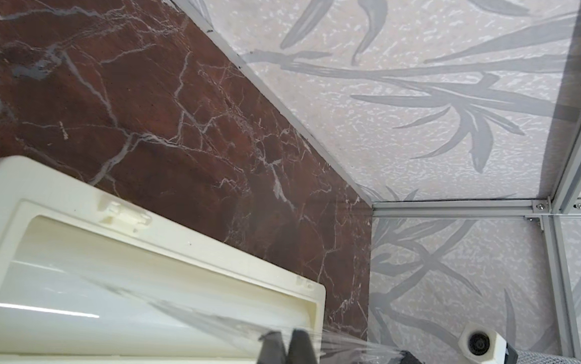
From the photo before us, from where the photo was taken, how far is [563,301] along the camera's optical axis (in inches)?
26.91

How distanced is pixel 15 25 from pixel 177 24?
14.2 centimetres

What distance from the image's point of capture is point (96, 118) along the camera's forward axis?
0.253 metres

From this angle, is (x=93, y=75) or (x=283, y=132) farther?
(x=283, y=132)

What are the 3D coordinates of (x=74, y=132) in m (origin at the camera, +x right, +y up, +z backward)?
(-0.155, 0.034, -0.238)

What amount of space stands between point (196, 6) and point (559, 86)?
458 mm

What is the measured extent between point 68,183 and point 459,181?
750mm

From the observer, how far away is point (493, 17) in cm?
34.3

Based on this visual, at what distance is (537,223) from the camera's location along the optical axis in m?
0.759

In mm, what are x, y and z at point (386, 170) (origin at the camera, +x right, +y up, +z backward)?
(208, 27, -735)

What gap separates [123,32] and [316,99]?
303 millimetres

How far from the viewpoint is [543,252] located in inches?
29.13

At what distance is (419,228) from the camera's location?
881 millimetres

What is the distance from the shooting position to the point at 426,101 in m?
0.493

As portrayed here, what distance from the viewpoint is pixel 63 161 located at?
0.233 meters

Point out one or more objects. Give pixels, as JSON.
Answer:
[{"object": "crinkled film", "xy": [349, 354]}]

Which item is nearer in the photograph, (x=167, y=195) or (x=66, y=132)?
(x=66, y=132)

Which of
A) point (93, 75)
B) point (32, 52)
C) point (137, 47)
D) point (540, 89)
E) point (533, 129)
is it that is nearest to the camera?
point (32, 52)
